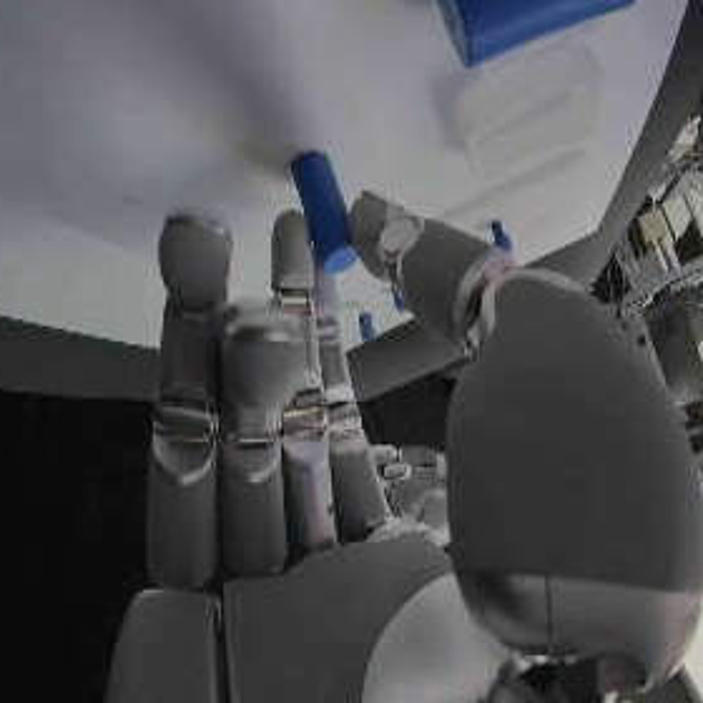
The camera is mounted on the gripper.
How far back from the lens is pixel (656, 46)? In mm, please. 99 millimeters
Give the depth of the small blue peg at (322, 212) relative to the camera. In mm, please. 124 millimeters
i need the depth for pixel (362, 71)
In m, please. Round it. 0.11 meters
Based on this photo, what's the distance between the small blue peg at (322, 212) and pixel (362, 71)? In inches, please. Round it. 2 inches
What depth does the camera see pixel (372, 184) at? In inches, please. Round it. 7 inches
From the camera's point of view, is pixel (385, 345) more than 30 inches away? No
